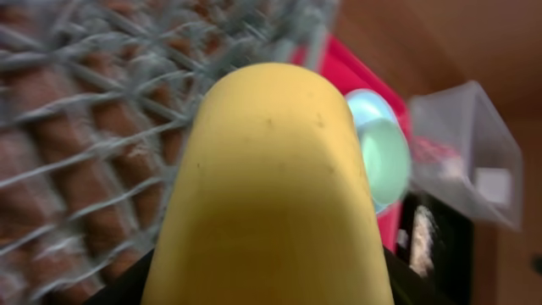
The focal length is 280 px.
How far off is the spot at column 351, row 44 from whoever took this picture? Close to 423 mm.
What distance separates the spot at column 141, row 260 from the camera? Maybe 92 mm.
distance from camera to the spot at column 485, row 203? The depth is 460 mm.
Verify: the spot at column 454, row 127 has smaller depth from the camera than the spot at column 317, row 102. (yes/no) no
